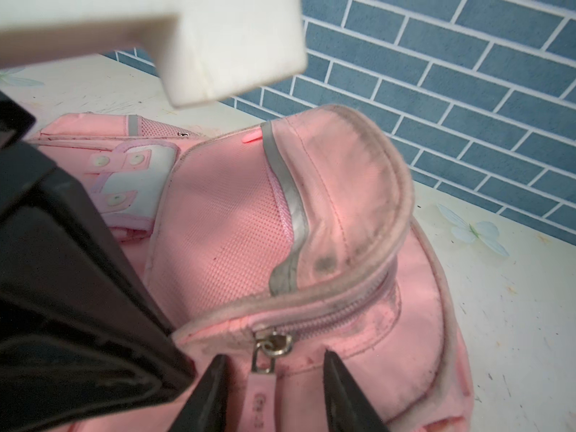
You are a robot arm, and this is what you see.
| lateral correction for the grey reflective strip near [293, 207] | Right |
| required vertical TCP shift to the grey reflective strip near [293, 207], wrist frame | Up by 4.3 cm |
| measured depth of the grey reflective strip near [293, 207] | 11.5 cm |
